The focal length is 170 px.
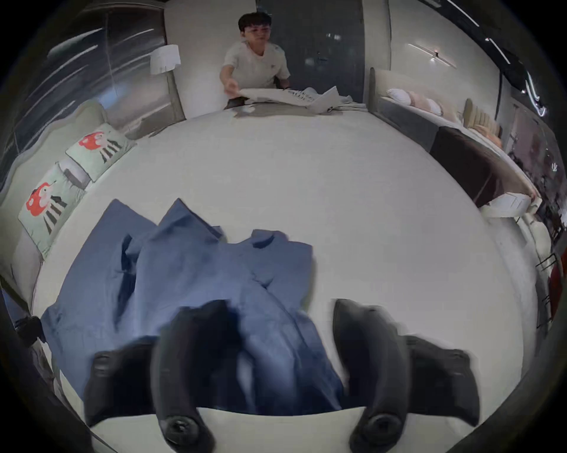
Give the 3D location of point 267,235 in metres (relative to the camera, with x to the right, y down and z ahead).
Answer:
(-0.016, 0.008, 0.171)

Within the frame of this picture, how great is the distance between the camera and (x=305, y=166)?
0.273 meters

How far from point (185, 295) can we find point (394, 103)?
242.0 cm

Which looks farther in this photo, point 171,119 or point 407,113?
point 171,119

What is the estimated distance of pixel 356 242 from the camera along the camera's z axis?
6.62 inches

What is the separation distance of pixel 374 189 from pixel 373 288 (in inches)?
6.03

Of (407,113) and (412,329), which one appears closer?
(412,329)

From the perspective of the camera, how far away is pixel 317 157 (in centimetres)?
29.2

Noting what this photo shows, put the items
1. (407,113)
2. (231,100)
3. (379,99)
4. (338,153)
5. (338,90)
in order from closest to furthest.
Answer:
(338,153) < (231,100) < (407,113) < (379,99) < (338,90)

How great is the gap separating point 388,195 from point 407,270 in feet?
0.398

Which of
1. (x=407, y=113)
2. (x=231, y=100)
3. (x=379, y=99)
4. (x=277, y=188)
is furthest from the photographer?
(x=379, y=99)

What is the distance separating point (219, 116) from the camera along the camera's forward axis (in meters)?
0.697

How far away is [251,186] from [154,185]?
0.248 meters

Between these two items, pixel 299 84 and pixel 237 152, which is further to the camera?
pixel 299 84

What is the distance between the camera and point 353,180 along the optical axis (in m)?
0.241

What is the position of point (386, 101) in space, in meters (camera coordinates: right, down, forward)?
(1.328, -1.624, 1.493)

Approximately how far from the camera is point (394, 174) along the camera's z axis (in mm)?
251

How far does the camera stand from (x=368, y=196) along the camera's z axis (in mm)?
214

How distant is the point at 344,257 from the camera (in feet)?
0.521

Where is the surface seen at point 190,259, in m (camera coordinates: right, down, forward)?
(-0.097, 0.034, 0.157)

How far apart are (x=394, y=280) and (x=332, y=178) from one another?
0.169 metres

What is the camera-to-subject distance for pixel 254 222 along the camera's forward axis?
197mm

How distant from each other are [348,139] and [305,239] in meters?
0.317
